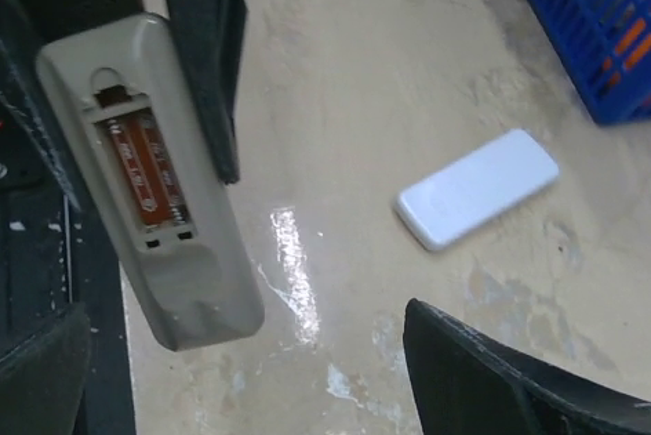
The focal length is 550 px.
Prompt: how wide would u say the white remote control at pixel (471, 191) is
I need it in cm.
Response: 5.4 cm

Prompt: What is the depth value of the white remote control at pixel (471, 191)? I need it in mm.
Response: 418 mm

